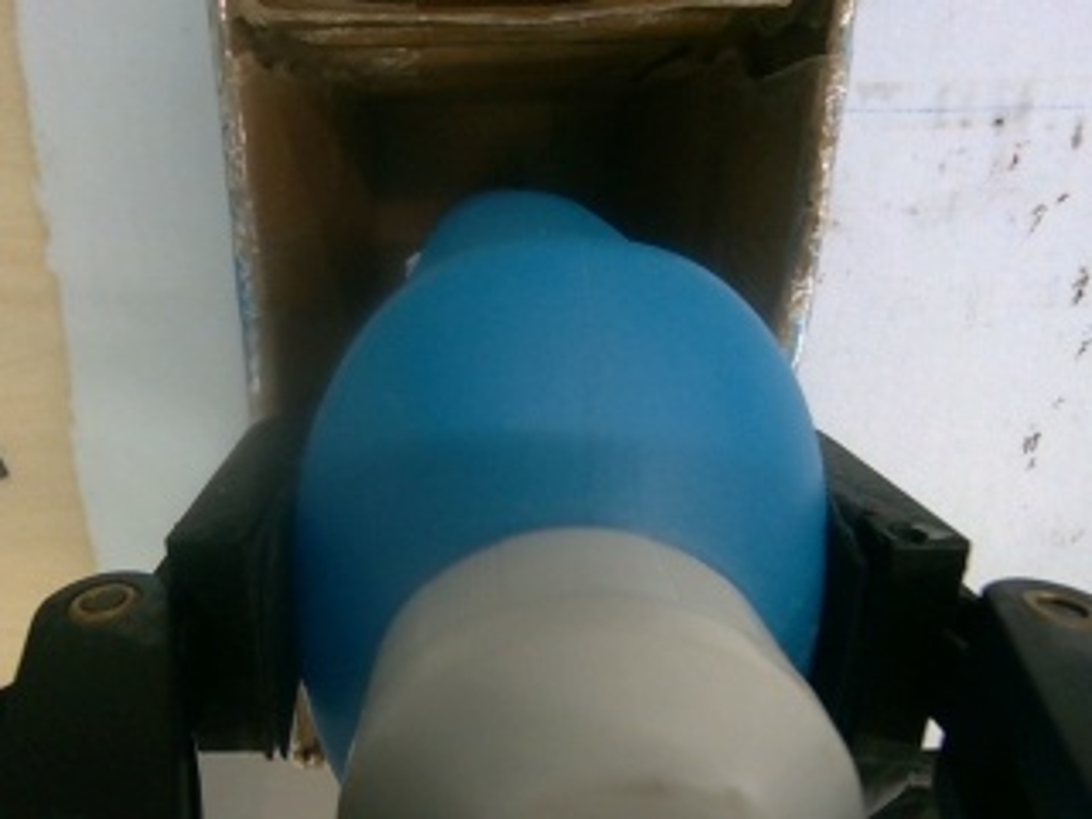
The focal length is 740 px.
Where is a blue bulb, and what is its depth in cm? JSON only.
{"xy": [564, 394], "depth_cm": 7.4}
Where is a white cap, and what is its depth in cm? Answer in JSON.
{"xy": [588, 691], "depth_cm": 5.1}
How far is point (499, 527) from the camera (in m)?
0.071
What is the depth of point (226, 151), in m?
0.125
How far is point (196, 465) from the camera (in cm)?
31.9
